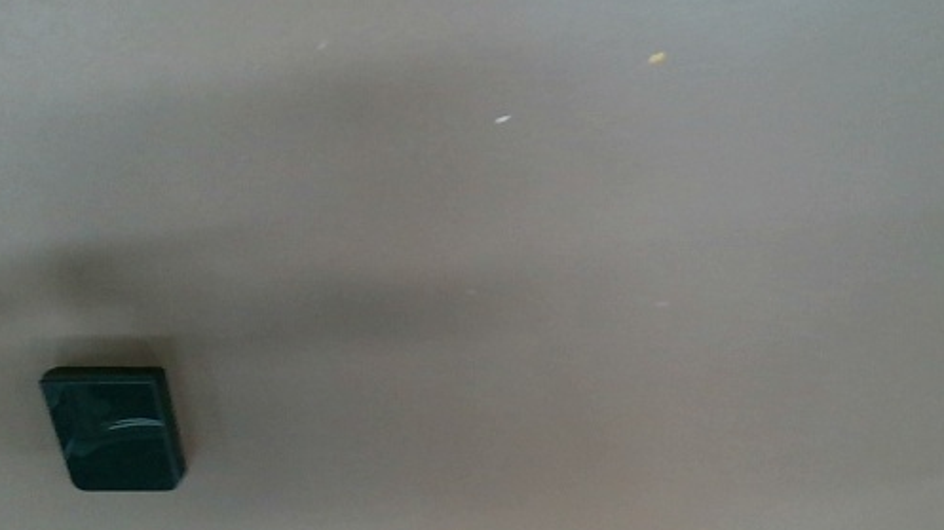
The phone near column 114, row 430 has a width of 2.9 inches.
